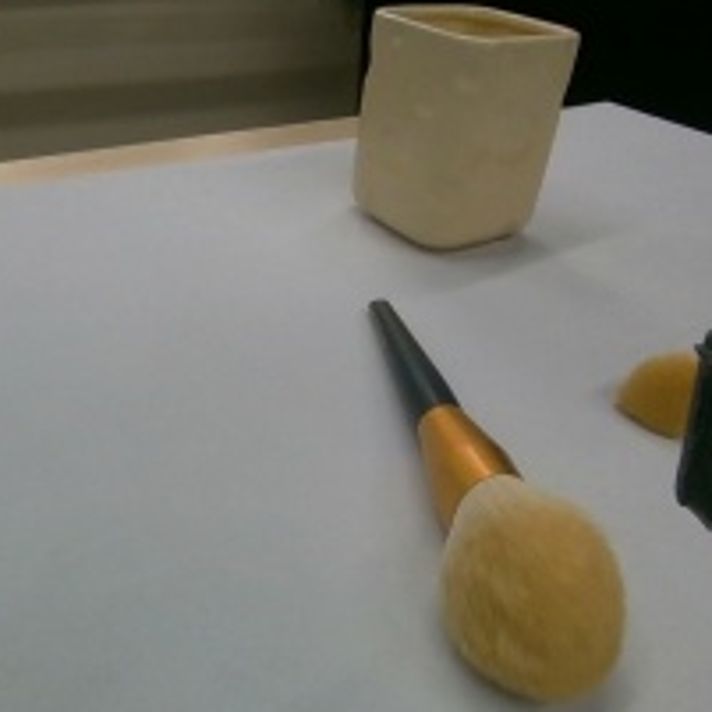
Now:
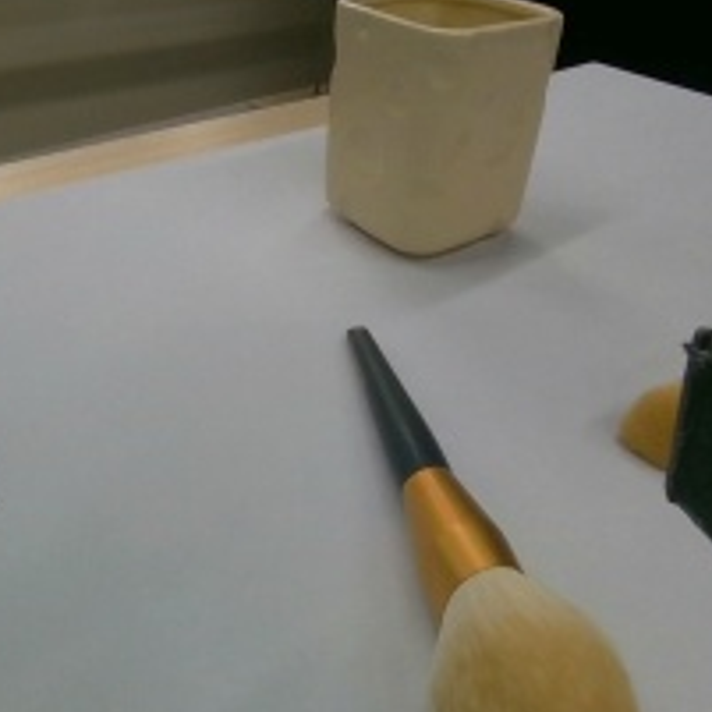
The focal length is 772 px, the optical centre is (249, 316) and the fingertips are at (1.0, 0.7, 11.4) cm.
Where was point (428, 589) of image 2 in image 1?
[437, 506]
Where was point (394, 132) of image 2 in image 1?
[422, 131]
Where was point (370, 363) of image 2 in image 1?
[391, 329]
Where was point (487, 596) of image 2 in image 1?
[493, 491]
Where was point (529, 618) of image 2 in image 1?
[531, 503]
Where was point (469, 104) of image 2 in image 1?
[491, 107]
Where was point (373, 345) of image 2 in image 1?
[394, 315]
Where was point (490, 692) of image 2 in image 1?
[495, 560]
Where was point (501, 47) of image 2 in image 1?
[522, 58]
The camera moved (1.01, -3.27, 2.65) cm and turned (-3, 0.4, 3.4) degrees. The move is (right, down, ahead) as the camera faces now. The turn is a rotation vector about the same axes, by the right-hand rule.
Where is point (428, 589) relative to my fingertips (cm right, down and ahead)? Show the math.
Same point in image 1: (437, 506)
Lens distortion: small
Corrected for the turn = (437, 506) rotated by (3, -0.4, -3.4) degrees = (439, 452)
Shift in y = 452 - 589 = -137 px
Pixels from centre = 452 - 316 = 136 px
Depth = (focal length * move down - pixels from centre * move ahead) / shift = (772 * (-3.27) - 136 * 2.65) / (-137) = (-2524.44 - 360.4) / (-137) = -2884.84 / (-137) = 21.1 cm
Right of the camera = (x - centre x) * depth / focal length = (428 - 249) * 21.1 / 772 = 4.9 cm
Down from the camera = (y - centre y) * depth / focal length = (589 - 316) * 21.1 / 772 = 7.5 cm
Offset = (right, down, depth) - fingertips = (4.9, 7.5, 21.1) - (1.0, 0.7, 11.4) = (3.9, 6.8, 9.7) cm
Is that point where the fingertips would close? no
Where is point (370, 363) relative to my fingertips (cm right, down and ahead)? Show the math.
Same point in image 1: (391, 329)
Lens distortion: small
Corrected for the turn = (391, 329) rotated by (3, -0.4, -3.4) degrees = (385, 280)
Shift in y = 280 - 363 = -83 px
Pixels from centre = 280 - 316 = -36 px
Depth = (focal length * move down - pixels from centre * move ahead) / shift = (772 * (-3.27) - (-36) * 2.65) / (-83) = (-2524.44 - (-95.4)) / (-83) = -2429.04 / (-83) = 29.3 cm
Right of the camera = (x - centre x) * depth / focal length = (370 - 249) * 29.3 / 772 = 4.6 cm
Down from the camera = (y - centre y) * depth / focal length = (363 - 316) * 29.3 / 772 = 1.8 cm
Offset = (right, down, depth) - fingertips = (4.6, 1.8, 29.3) - (1.0, 0.7, 11.4) = (3.6, 1.1, 17.9) cm
Is that point where the fingertips would close? no
